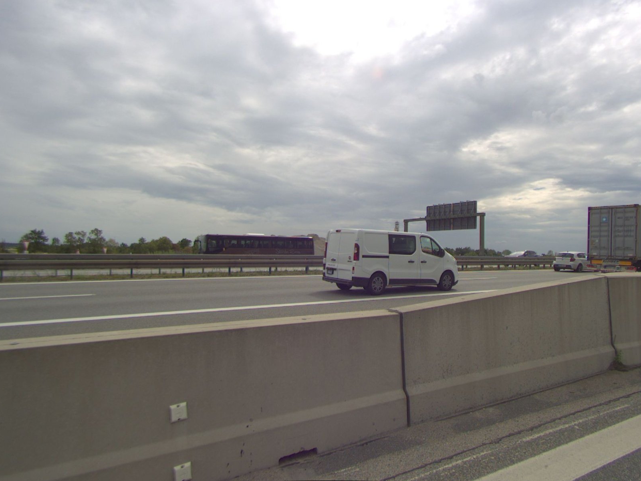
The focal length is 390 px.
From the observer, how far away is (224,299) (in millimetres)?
9866

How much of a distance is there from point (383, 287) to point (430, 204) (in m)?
55.8

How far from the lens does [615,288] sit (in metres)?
5.13

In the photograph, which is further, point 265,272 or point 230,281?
point 265,272

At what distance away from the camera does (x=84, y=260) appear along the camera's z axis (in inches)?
590

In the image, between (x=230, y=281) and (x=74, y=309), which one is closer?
(x=74, y=309)

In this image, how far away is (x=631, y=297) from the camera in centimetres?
519

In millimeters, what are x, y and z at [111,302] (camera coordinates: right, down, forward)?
(-4693, 1349, 9021)

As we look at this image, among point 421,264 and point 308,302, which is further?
point 421,264

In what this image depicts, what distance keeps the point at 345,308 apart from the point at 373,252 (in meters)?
3.42

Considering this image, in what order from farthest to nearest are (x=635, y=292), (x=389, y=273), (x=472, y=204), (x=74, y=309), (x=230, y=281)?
(x=472, y=204)
(x=230, y=281)
(x=389, y=273)
(x=74, y=309)
(x=635, y=292)

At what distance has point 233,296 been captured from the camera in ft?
34.7

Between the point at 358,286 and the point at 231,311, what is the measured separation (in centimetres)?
577

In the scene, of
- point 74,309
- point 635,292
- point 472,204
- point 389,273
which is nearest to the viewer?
point 635,292

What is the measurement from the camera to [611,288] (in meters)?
5.09

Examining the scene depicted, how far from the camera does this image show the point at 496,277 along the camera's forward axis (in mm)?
18063

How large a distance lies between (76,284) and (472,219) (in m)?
55.8

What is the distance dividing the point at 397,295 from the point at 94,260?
11427mm

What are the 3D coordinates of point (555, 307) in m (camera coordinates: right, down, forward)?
(2.73, 0.75, 4.49)

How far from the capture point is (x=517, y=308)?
4113mm

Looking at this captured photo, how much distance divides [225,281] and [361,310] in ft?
23.4

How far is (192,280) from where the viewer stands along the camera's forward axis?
46.5ft

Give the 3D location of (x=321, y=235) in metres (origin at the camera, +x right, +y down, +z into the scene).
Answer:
(0.05, -0.13, 10.82)
